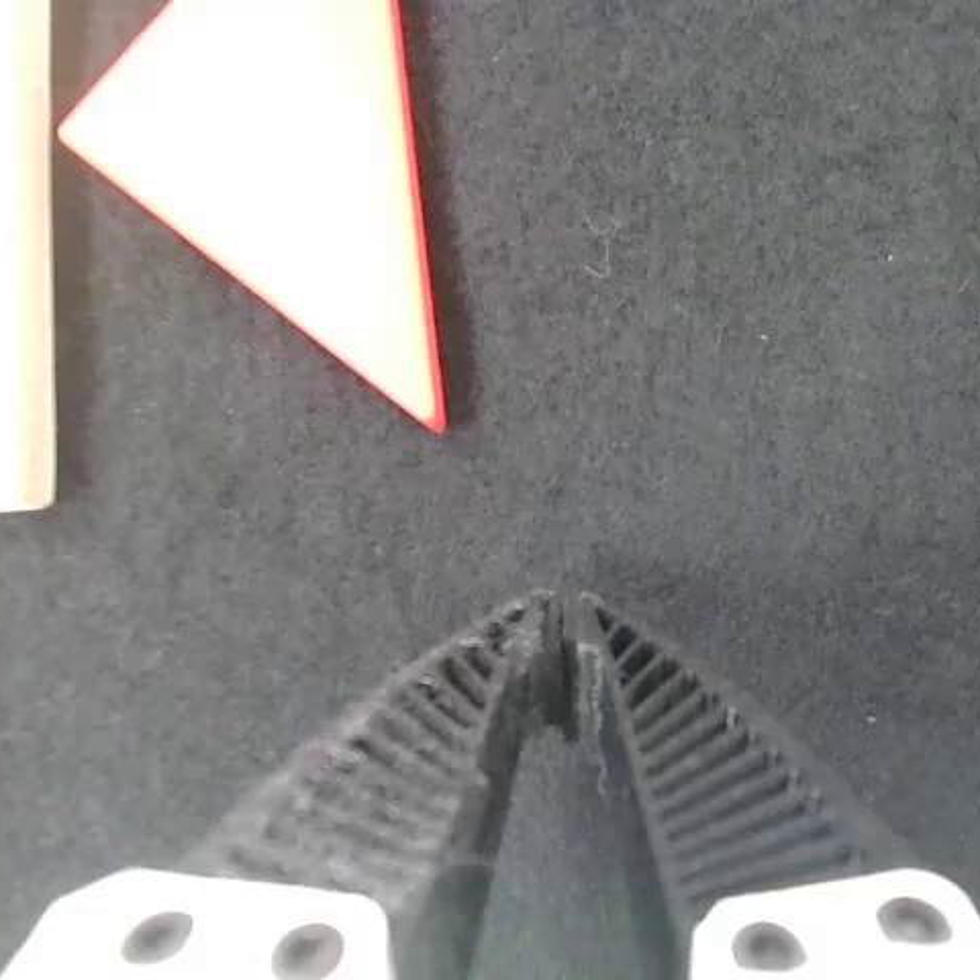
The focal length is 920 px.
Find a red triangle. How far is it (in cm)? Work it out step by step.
Location: (284, 186)
Edge pixels: (245, 285), (407, 77)
Span in pixels = √((407 - 245)² + (285 - 77)²) = 264 px
True span ≈ 4.1 cm
Distance from the camera = focal length × true span / span in pixels = 920 × 4.1 / 264 = 14.3 cm
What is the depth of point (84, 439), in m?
0.14
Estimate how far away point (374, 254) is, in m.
0.14
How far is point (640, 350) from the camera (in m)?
0.15
